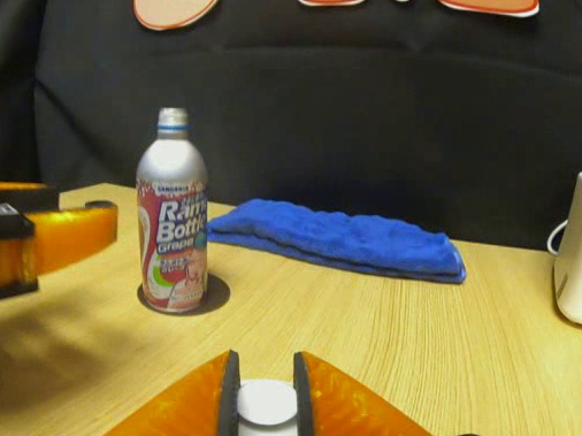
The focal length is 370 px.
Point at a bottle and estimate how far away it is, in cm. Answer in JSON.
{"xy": [169, 169], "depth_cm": 29.1}
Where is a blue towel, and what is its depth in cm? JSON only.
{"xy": [368, 244], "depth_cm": 44.6}
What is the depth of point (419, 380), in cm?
22.4
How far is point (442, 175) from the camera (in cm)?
49.2
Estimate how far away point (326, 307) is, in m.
0.34
